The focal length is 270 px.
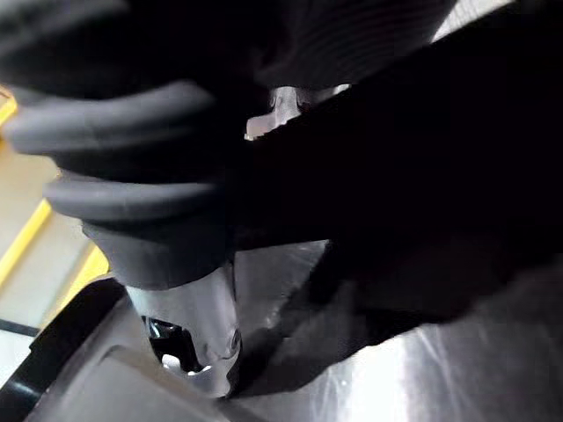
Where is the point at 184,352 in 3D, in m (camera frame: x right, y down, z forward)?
(-0.026, 0.038, 0.075)

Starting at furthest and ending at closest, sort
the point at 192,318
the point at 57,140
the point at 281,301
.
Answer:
the point at 281,301, the point at 192,318, the point at 57,140

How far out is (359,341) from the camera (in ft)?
0.252

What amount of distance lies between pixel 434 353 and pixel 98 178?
0.087 m

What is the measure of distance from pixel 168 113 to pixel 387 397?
80 millimetres

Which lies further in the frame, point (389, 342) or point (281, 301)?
point (281, 301)

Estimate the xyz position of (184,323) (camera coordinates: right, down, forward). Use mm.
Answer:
(-24, 26, 68)

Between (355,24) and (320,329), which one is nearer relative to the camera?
(355,24)

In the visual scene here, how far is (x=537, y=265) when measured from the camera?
0.203ft

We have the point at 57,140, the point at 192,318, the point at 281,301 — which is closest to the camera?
the point at 57,140

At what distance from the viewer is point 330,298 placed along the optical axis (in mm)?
89

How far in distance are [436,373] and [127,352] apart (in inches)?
3.25

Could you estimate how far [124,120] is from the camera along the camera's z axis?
1.57 inches

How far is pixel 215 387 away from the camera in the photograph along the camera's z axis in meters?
0.085

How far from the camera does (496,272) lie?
0.225 ft

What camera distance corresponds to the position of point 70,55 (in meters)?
0.038

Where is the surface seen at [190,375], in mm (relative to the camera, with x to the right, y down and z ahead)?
(-26, 47, 80)

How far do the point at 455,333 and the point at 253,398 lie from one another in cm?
6.2

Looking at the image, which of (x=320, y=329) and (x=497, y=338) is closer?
(x=497, y=338)

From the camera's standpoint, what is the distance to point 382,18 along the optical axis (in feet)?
0.222

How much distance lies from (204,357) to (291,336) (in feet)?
0.096

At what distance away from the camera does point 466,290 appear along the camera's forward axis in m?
0.071
